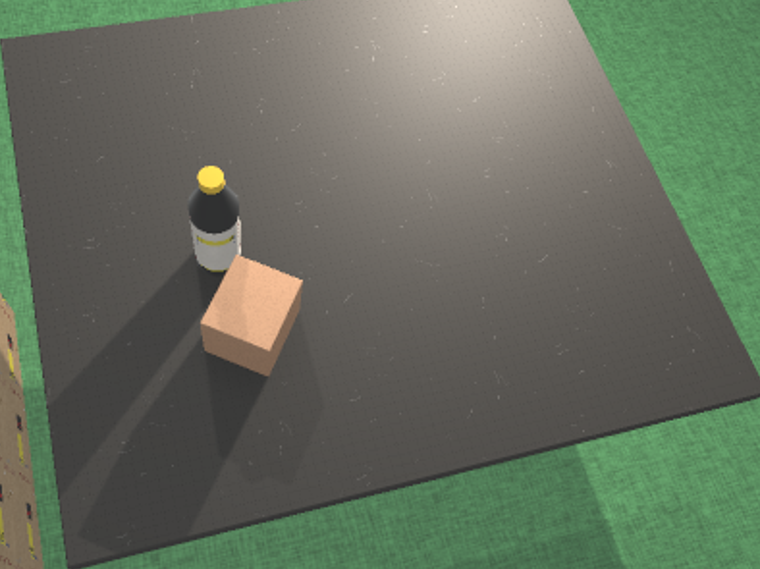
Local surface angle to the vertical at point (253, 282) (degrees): 90
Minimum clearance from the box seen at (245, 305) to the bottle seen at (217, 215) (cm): 2
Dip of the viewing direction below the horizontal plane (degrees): 61
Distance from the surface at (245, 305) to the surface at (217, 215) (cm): 11
